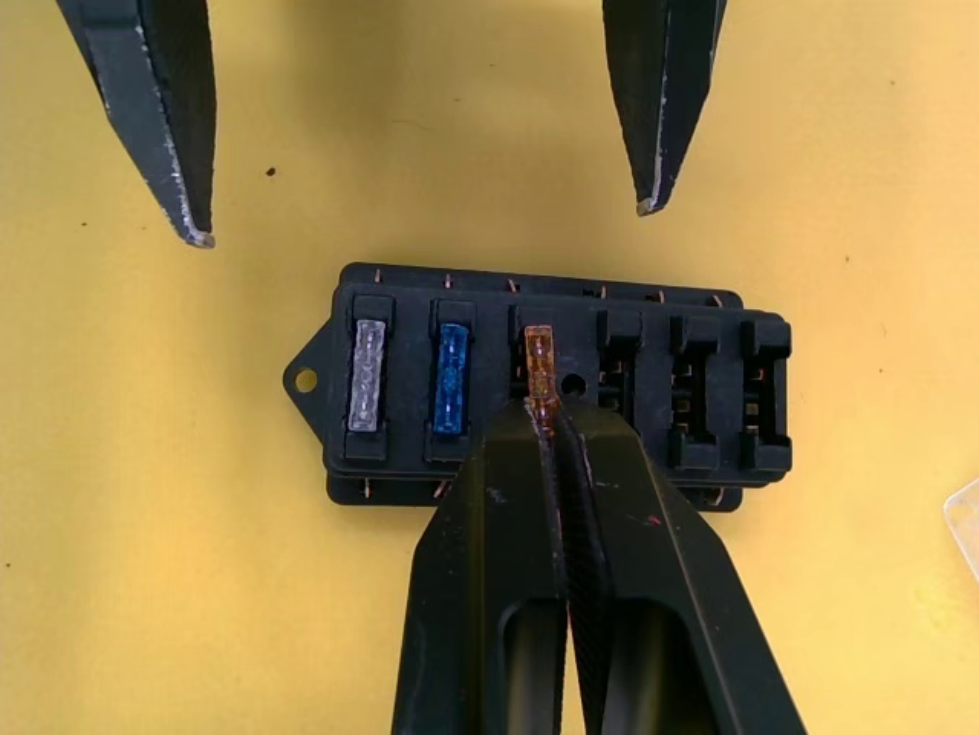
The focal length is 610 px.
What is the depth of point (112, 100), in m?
0.078
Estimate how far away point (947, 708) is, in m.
0.150
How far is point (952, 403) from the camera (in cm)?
15.8
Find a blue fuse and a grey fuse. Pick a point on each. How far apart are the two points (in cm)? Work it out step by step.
Blue fuse: at (453, 377), depth: about 10.9 cm
Grey fuse: at (367, 374), depth: about 10.8 cm
Difference across the image: about 1.5 cm
Depth difference = 10.9 - 10.8 = 0.1 cm
Straight-line distance = sqrt(difference across the image^2 + depth difference^2) = sqrt(1.5^2 + 0.1^2) = 1.5 cm
